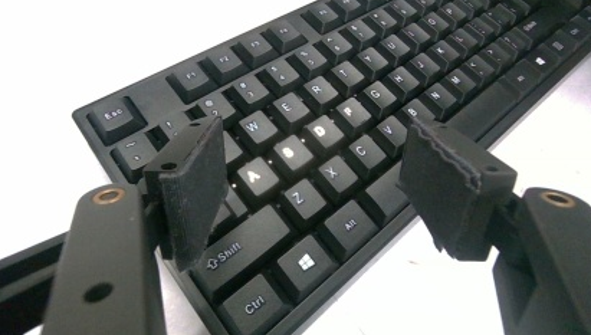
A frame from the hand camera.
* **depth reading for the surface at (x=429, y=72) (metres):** 0.167
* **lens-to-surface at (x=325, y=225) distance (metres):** 0.123
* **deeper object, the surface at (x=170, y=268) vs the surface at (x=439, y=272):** surface at (x=439, y=272)
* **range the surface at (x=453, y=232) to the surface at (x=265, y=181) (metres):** 0.074
